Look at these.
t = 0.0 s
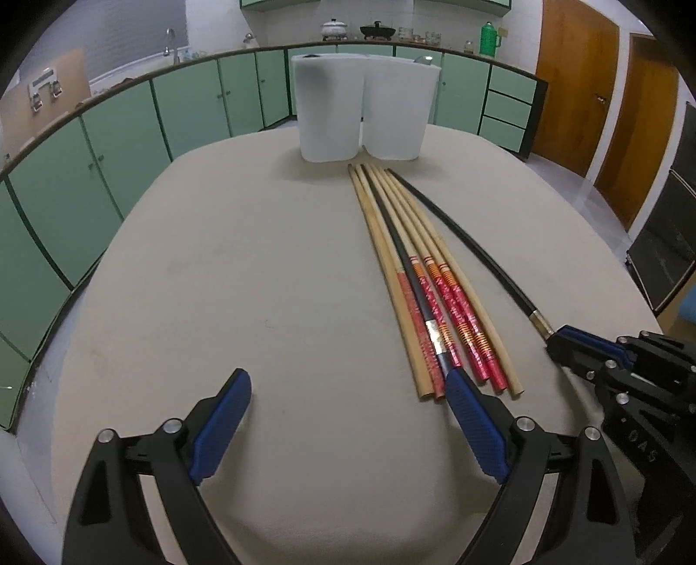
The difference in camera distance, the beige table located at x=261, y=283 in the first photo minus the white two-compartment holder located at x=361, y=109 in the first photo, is -6.4 cm.
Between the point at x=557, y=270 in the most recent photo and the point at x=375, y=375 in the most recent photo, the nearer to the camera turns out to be the point at x=375, y=375 in the most recent photo.
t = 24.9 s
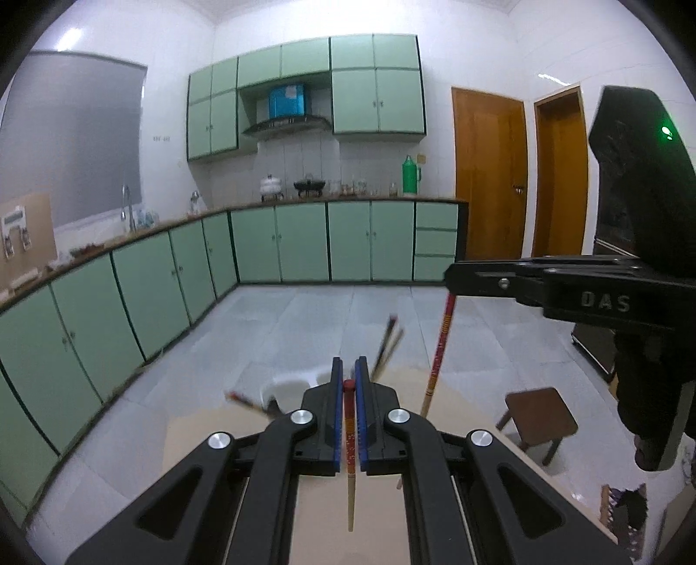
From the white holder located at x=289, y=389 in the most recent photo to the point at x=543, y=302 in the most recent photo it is 35.2 cm.
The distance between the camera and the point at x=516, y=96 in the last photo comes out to 184.3 cm.
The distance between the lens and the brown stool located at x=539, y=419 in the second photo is 64.6 cm.
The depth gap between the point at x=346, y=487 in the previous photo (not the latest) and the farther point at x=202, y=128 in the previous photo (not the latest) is 112.0 cm.
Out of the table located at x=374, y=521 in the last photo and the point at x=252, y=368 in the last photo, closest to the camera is the table located at x=374, y=521 in the last photo.
